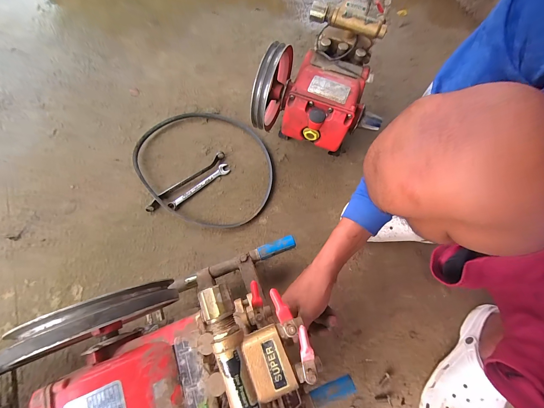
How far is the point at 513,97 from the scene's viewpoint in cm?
13.7

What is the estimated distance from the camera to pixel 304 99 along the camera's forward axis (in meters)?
0.468

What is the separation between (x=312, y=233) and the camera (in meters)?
0.562

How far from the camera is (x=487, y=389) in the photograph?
0.422 m

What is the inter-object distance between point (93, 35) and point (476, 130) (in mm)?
1073

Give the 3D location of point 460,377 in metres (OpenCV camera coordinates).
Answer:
(0.349, 0.320, 0.433)

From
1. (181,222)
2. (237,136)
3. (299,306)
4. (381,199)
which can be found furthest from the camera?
(237,136)

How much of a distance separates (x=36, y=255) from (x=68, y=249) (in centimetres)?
6.8

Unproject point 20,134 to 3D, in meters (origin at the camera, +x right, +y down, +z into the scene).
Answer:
(-0.690, -0.190, 0.641)

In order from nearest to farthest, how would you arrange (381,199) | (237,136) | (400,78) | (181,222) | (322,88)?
(381,199)
(322,88)
(181,222)
(237,136)
(400,78)

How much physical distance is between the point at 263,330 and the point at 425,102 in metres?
0.247

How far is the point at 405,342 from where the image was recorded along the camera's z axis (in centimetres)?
50.0

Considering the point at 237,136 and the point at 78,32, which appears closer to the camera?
the point at 237,136

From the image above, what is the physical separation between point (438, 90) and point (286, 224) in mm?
381

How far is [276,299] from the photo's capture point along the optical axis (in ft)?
0.788

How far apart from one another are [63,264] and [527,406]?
0.813 metres

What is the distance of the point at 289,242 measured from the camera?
0.478 meters

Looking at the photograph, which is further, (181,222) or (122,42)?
(122,42)

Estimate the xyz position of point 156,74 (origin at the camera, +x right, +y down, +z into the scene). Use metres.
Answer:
(-0.344, -0.385, 0.695)

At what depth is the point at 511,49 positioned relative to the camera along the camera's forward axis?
19.8 cm

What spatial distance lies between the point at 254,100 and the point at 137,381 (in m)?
0.483

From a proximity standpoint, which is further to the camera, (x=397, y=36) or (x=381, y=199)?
(x=397, y=36)

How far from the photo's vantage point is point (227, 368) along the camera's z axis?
0.728 ft
